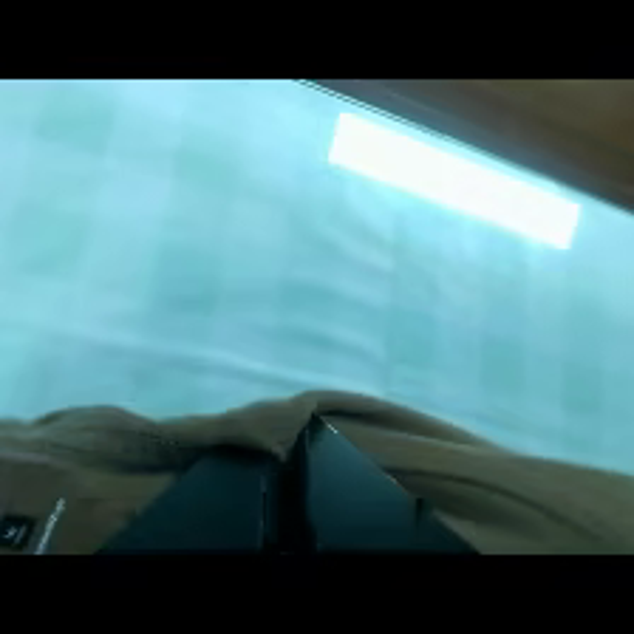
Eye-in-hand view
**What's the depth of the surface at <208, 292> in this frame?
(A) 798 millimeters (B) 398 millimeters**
B

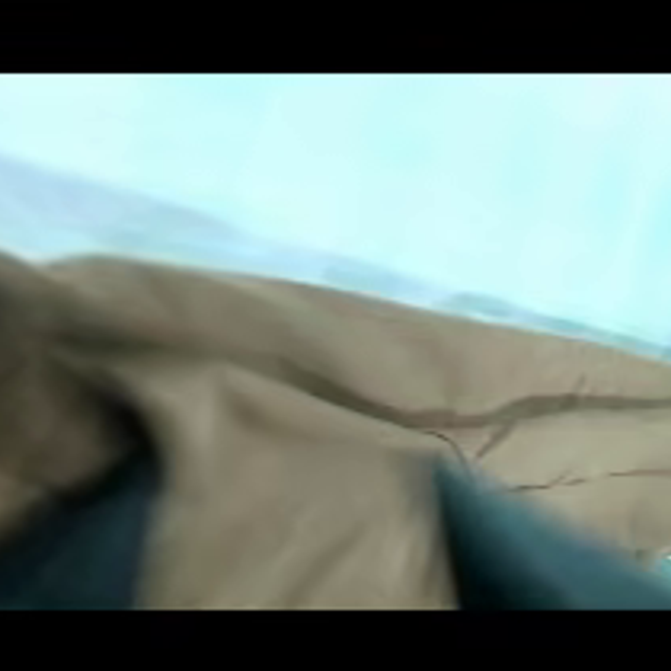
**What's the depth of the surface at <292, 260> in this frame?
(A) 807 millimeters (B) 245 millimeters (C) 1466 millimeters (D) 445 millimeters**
B

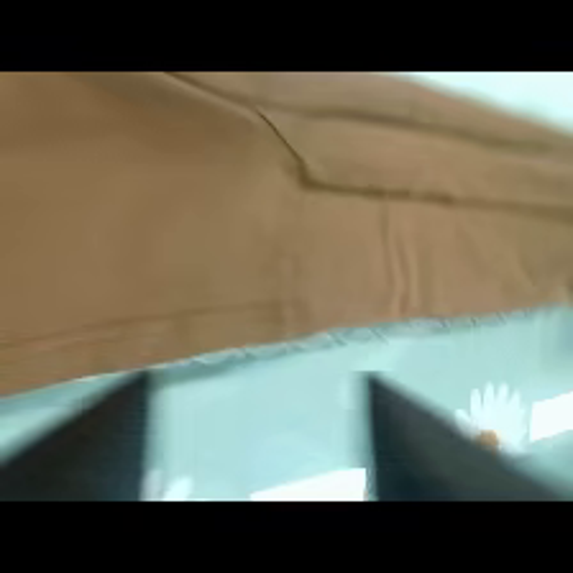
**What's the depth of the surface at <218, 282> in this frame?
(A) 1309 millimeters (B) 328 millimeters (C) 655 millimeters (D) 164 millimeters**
B

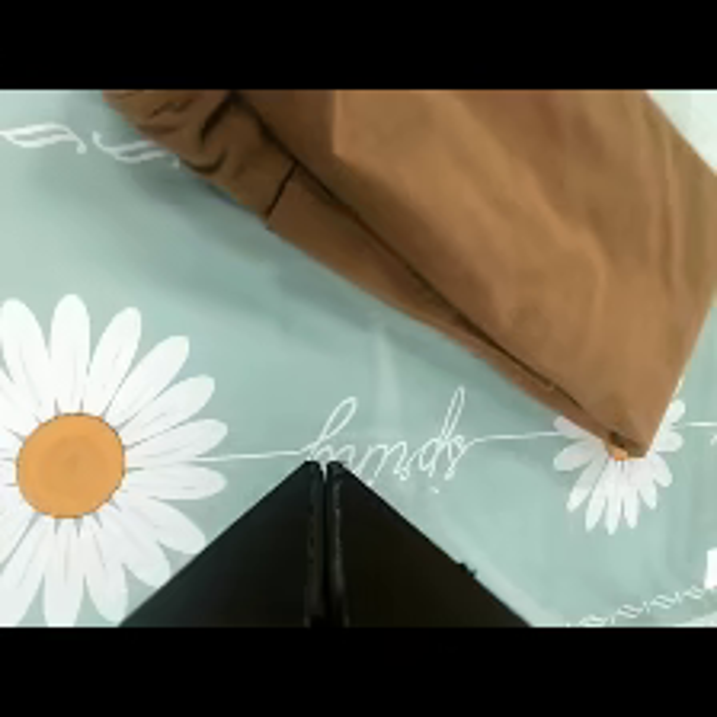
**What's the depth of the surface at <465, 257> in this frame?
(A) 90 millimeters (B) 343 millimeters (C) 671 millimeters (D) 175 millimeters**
B

